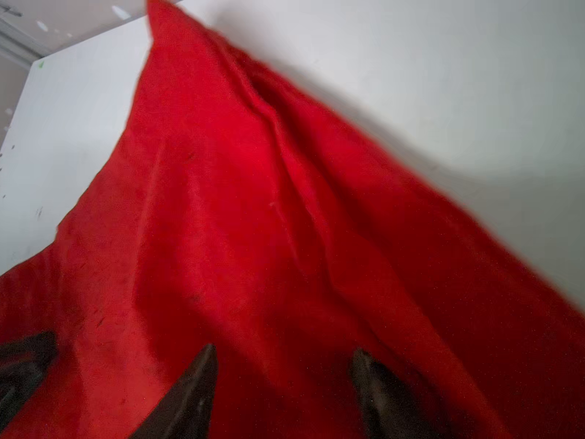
pixel 226,111 or pixel 465,195 farther away ... pixel 226,111
measured depth of pixel 119,32 ... 0.272 m
pixel 529,40 depth estimate ... 0.097 m
pixel 181,178 camera range ... 0.140 m
pixel 198,268 observed depth ... 0.129 m
spatial distance pixel 119,32 to pixel 226,111 ... 0.263 m
